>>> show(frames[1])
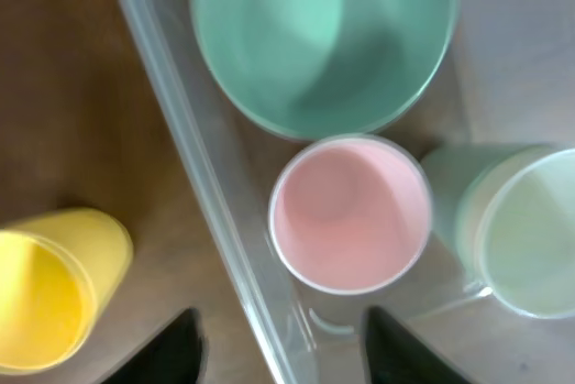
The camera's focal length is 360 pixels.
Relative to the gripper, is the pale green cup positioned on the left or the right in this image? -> right
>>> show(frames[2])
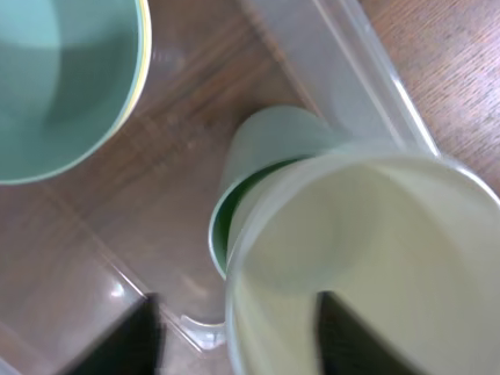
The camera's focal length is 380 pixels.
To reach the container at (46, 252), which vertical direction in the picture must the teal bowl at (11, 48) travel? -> down
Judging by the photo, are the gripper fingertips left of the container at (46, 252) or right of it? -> right
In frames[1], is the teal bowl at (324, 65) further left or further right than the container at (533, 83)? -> left
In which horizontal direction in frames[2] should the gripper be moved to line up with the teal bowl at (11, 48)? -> left
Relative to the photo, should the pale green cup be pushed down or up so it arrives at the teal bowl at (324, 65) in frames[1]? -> up
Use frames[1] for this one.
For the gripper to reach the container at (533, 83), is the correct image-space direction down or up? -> up
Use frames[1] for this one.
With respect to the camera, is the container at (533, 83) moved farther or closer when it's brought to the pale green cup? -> closer
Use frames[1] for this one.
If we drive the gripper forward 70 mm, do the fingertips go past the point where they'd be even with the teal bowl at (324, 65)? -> no
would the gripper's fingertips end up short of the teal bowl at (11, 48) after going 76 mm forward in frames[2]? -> yes
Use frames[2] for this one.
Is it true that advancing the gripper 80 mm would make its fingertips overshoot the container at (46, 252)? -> no
